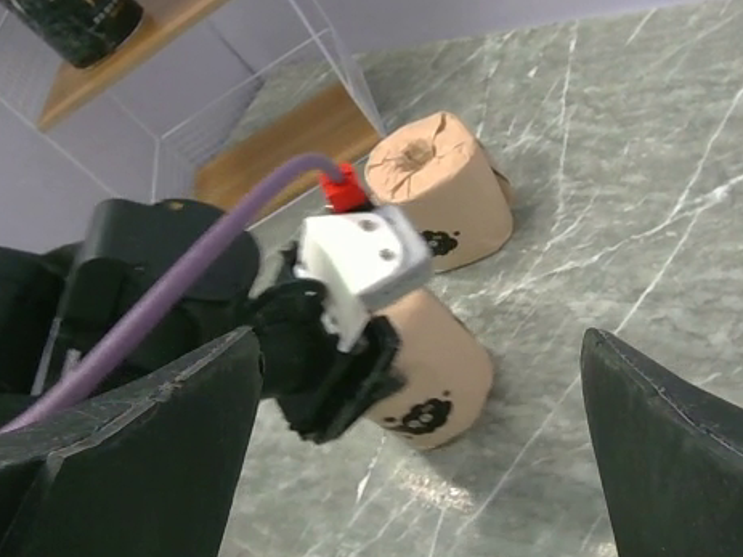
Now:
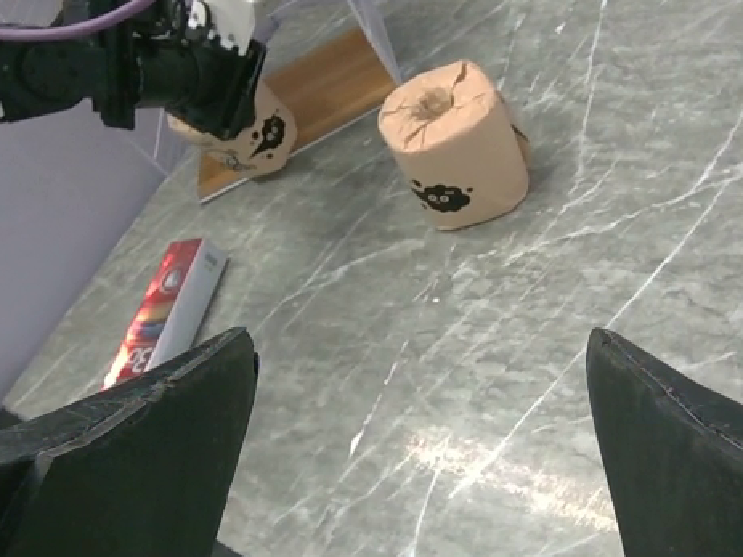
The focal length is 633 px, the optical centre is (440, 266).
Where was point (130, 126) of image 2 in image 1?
moved
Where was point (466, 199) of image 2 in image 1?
[453, 243]
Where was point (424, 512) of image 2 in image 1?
[433, 551]
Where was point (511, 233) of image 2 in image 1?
[499, 272]
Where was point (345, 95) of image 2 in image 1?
[332, 148]
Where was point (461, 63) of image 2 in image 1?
[440, 114]
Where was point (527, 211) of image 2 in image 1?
[513, 249]
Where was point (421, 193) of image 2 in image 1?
hidden
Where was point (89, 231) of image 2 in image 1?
hidden
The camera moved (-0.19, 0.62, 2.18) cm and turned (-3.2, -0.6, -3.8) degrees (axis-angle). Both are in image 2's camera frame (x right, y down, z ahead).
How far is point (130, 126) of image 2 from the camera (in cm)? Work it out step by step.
Same point in image 1: it moved, so can't triangulate
Depth by eye ≈ 49.0 cm
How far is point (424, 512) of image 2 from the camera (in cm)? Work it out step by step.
Same point in image 1: (433, 551)
Lens distortion: small
Corrected for the turn = (433, 551) rotated by (3.2, 0.6, 3.8) degrees = (422, 509)
Parallax in y = 509 − 512 = -3 px, too small to triangulate
Depth by eye ≈ 45.9 cm
